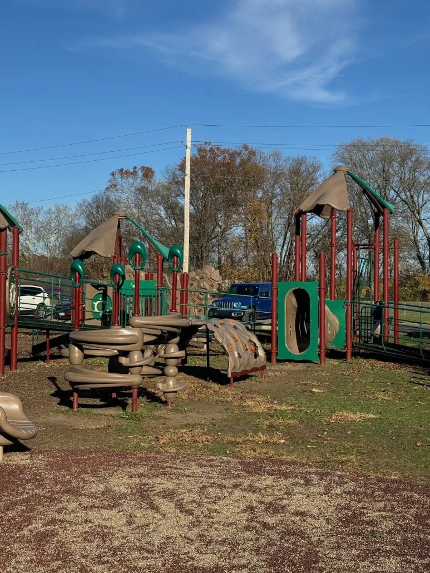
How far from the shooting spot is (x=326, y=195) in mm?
14055

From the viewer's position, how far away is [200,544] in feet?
12.8

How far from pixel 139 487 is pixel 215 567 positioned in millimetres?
1535

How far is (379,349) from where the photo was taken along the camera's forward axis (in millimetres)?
13625

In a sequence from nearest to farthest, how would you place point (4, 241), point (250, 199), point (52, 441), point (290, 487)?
1. point (290, 487)
2. point (52, 441)
3. point (4, 241)
4. point (250, 199)

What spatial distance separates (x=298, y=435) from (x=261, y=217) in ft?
122

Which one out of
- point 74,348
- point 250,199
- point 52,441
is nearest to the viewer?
point 52,441

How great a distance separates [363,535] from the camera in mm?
4121

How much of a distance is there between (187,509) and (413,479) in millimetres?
2153

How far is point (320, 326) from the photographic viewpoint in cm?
1334

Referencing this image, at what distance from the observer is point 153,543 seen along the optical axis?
393cm

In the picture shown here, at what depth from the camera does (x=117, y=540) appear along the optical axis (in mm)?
3965

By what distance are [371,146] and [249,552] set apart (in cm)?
4415

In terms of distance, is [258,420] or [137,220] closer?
[258,420]

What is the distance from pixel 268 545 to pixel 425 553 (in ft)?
3.12

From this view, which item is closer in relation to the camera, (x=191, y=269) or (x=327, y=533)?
(x=327, y=533)

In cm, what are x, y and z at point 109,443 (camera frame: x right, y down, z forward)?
(-112, 167, 677)

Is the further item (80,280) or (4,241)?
(4,241)

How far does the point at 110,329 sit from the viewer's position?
26.5ft

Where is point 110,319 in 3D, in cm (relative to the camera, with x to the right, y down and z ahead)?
(-255, 79, 1553)

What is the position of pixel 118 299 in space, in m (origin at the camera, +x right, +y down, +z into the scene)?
(-1.27, 0.17, 8.38)

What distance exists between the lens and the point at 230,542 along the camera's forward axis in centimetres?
396

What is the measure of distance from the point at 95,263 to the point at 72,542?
40.3 m
